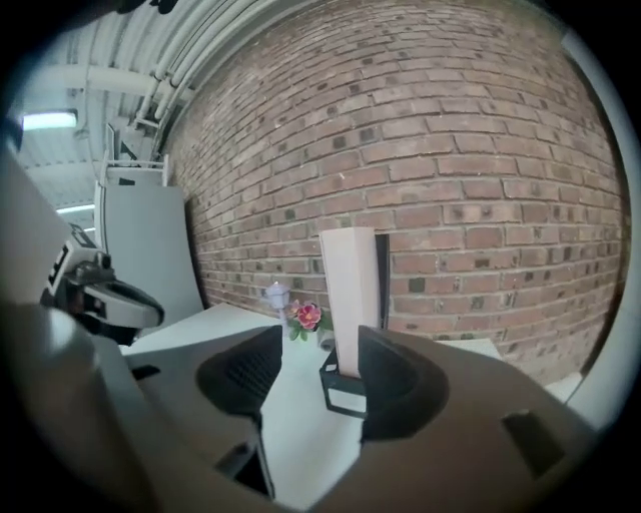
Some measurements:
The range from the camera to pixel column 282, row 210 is forty-nine centimetres.
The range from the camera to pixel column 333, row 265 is seventeen centimetres.
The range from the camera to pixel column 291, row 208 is forty-eight centimetres.
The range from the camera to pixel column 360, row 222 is thirty-nine centimetres.
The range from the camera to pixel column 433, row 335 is thirty-four centimetres.
